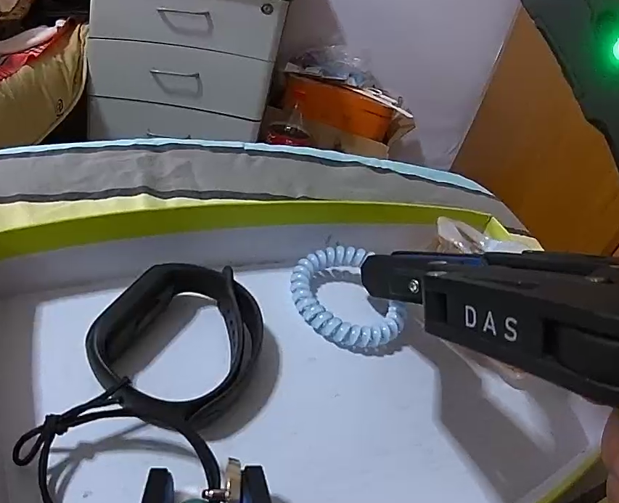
**If I'm looking through this camera, how far away is the spot at pixel [409, 332]?**
20.3 cm.

**Of the spot at pixel [285, 461] and the spot at pixel [569, 205], which lies nearer to the camera?**
The spot at pixel [285, 461].

**depth from camera for the spot at pixel [425, 69]**
127.1 cm.

**Given the spot at pixel [339, 331] and the spot at pixel [11, 421], return the one closer to the camera.**
The spot at pixel [11, 421].

